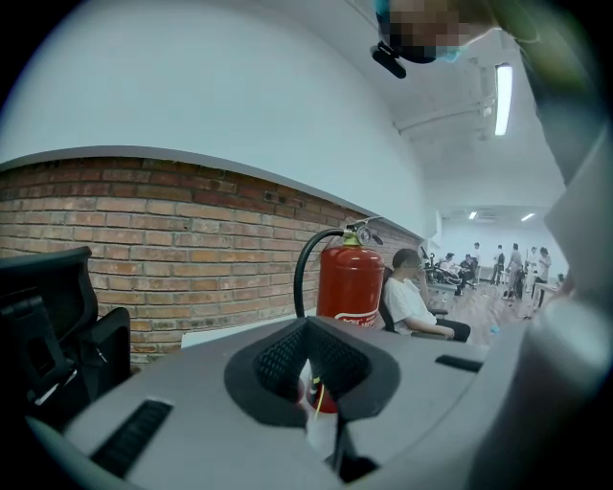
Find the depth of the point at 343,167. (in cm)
77.2
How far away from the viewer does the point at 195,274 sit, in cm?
49.4
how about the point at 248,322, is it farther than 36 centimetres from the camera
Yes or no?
Yes.
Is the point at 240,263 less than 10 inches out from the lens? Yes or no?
No.
